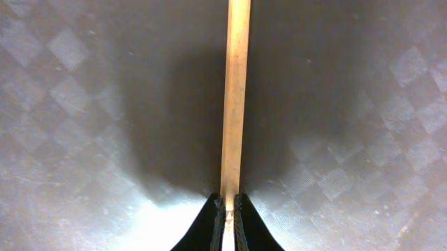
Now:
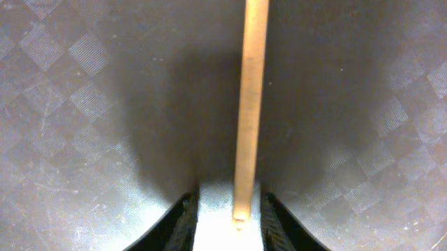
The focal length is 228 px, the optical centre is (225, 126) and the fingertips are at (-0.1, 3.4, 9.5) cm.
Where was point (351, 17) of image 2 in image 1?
[316, 12]
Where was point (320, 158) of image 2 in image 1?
[293, 147]
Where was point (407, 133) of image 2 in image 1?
[373, 121]
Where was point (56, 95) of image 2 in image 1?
[36, 89]
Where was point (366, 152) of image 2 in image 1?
[337, 140]
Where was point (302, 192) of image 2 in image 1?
[278, 180]
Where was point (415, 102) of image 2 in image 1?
[380, 91]
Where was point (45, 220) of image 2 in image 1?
[28, 214]
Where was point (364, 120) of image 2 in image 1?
[334, 109]
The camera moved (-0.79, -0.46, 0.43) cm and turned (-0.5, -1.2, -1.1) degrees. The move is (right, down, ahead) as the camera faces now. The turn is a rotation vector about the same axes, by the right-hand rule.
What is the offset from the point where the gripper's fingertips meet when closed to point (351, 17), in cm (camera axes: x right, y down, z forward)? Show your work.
Match in image 1: (316, 12)
Lens distortion: small
Corrected for the turn = (316, 12) rotated by (0.5, 1.2, 1.1) degrees = (324, 10)
Parallax in x = 324 − 351 = -27 px
Pixels from centre = 324 − 225 = 99 px
Depth = (focal length × move right − pixels from centre × move ahead) ÷ parallax = (228 × (-0.79) − 99 × 0.43) ÷ (-27) = (-180.12 − 42.57) ÷ (-27) = -222.69 ÷ (-27) = 8.2 cm
Right of the camera = (x − centre x) × depth ÷ focal length = (351 − 225) × 8.2 ÷ 228 = 4.5 cm
Down from the camera = (y − centre y) × depth ÷ focal length = (17 − 126) × 8.2 ÷ 228 = -3.9 cm
Offset = (right, down, depth) − fingertips = (4.5, -3.9, 8.2) − (-0.1, 3.4, 9.5) = (4.6, -7.3, -1.3) cm
Between the fingers? no
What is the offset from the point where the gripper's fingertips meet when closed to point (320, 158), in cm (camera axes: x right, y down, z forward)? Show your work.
Match in image 1: (293, 147)
Lens distortion: small
Corrected for the turn = (293, 147) rotated by (0.5, 1.2, 1.1) degrees = (298, 146)
Parallax in x = 298 − 320 = -22 px
Pixels from centre = 298 − 225 = 73 px
Depth = (focal length × move right − pixels from centre × move ahead) ÷ parallax = (228 × (-0.79) − 73 × 0.43) ÷ (-22) = (-180.12 − 31.39) ÷ (-22) = -211.51 ÷ (-22) = 9.6 cm
Right of the camera = (x − centre x) × depth ÷ focal length = (320 − 225) × 9.6 ÷ 228 = 4.0 cm
Down from the camera = (y − centre y) × depth ÷ focal length = (158 − 126) × 9.6 ÷ 228 = 1.3 cm
Offset = (right, down, depth) − fingertips = (4.0, 1.3, 9.6) − (-0.1, 3.4, 9.5) = (4.1, -2.1, 0.1) cm
Between the fingers? maybe
